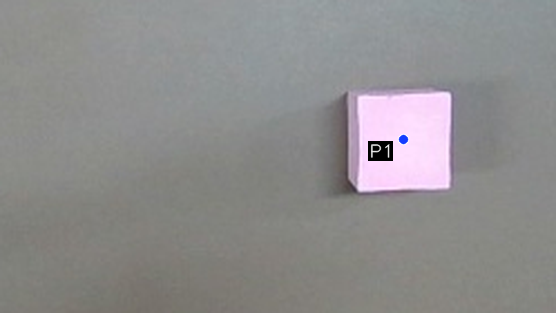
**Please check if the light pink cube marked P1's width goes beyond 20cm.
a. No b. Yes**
a. No

